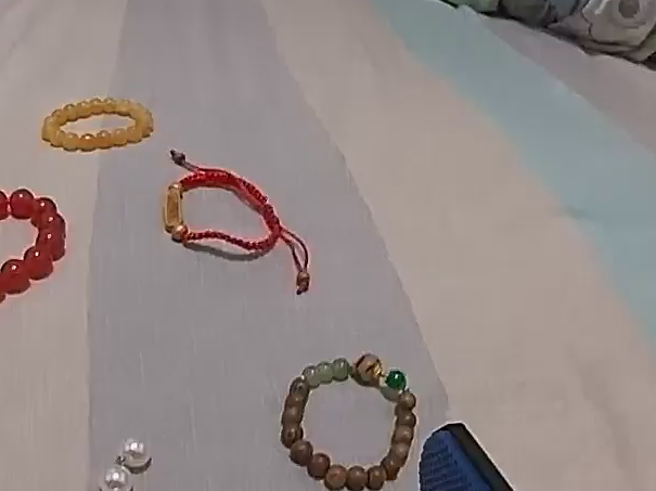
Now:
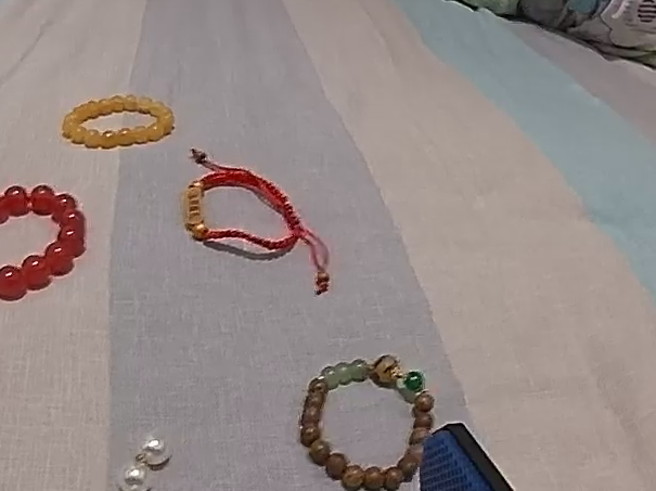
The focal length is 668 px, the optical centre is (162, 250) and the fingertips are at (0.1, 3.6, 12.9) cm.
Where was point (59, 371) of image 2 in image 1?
[40, 374]
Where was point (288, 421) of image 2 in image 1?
[270, 421]
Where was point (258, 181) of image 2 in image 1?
[237, 181]
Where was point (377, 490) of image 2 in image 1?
[361, 489]
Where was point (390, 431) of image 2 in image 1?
[373, 430]
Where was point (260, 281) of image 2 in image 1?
[240, 282]
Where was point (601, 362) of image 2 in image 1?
[583, 360]
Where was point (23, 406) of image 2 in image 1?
[4, 411]
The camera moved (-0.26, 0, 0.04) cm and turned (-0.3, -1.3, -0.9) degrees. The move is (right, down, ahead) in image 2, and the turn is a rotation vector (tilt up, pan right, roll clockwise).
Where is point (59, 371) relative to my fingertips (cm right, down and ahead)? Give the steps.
Same point in image 1: (40, 374)
Lens distortion: small
With the camera's turn undone = (40, 374) rotated by (0.3, 1.3, 0.9) degrees = (54, 368)
Shift in x = 54 − 59 = -5 px, too small to triangulate
Estimated depth ≈ 26.1 cm
Right of the camera = (x − centre x) × depth / focal length = (59 − 162) × 26.1 / 668 = -4.0 cm
Down from the camera = (y − centre y) × depth / focal length = (371 − 250) × 26.1 / 668 = 4.7 cm
Offset = (right, down, depth) − fingertips = (-4.0, 4.7, 26.1) − (0.1, 3.6, 12.9) = (-4.1, 1.1, 13.2) cm
Would the fingertips close on that exact spot? no
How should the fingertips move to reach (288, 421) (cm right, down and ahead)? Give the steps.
Same point in image 1: (270, 421)
Lens distortion: small
With the camera's turn undone = (270, 421) rotated by (0.3, 1.3, 0.9) degrees = (283, 420)
Shift in x = 283 − 288 = -5 px, too small to triangulate
Estimated depth ≈ 24.8 cm
Right of the camera ≈ 4.9 cm
Down from the camera ≈ 6.5 cm
Offset = (right, down, depth) − fingertips = (4.9, 6.5, 24.8) − (0.1, 3.6, 12.9) = (4.8, 2.9, 11.9) cm
Would the fingertips close on that exact spot? no
